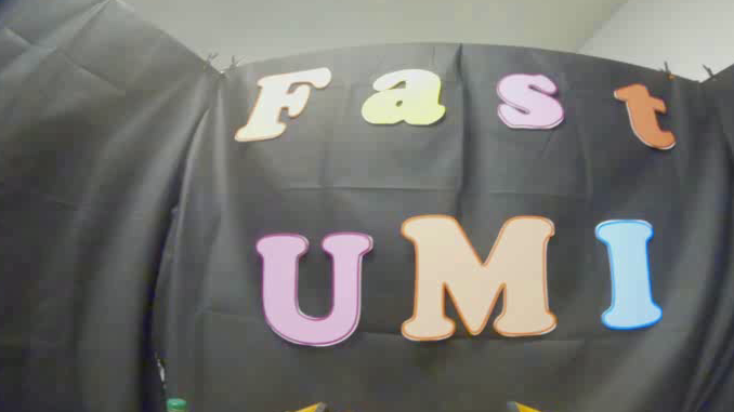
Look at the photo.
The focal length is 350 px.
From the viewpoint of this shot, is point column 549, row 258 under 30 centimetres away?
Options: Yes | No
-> No
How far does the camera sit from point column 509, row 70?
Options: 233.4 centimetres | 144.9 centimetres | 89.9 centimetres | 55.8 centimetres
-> 89.9 centimetres
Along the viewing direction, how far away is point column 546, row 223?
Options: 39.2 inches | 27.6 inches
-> 27.6 inches
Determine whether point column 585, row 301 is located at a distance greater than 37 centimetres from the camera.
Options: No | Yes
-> Yes
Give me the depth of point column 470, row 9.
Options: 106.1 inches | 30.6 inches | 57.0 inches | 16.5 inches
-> 57.0 inches
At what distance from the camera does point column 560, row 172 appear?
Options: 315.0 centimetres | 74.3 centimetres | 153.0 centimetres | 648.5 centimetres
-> 74.3 centimetres
